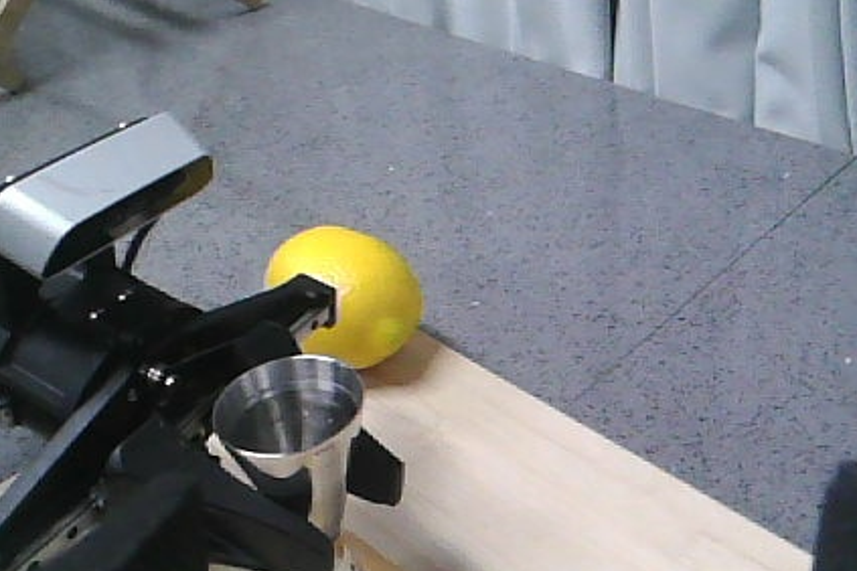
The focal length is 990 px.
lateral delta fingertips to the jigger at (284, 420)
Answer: 7.5 cm left.
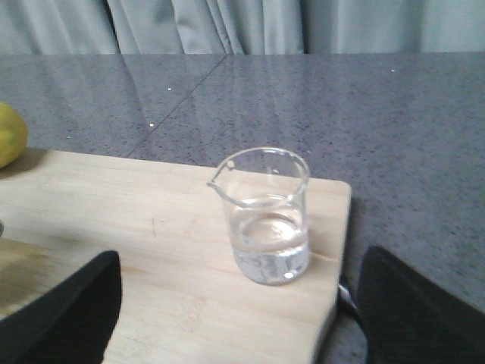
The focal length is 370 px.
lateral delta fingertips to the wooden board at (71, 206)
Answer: 13.1 cm left.
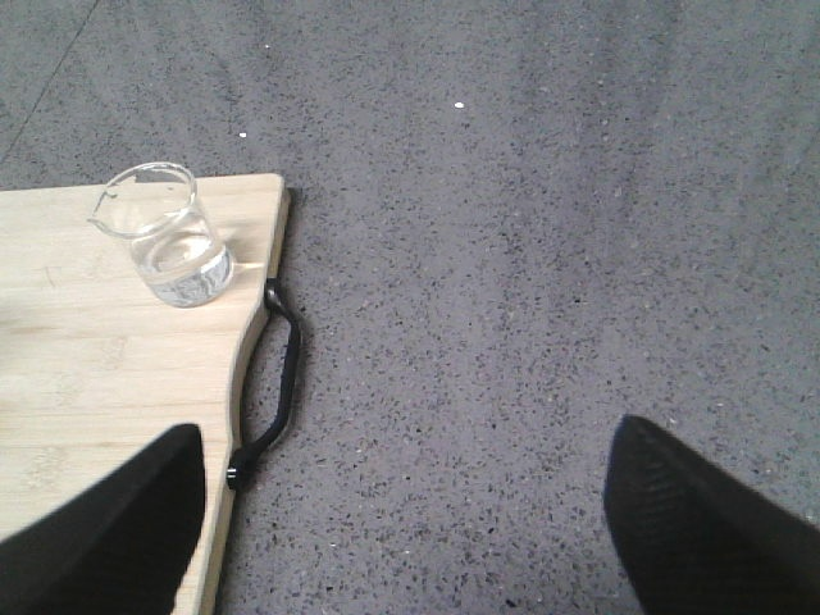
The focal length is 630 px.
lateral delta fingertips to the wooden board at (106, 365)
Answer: 15.1 cm left.
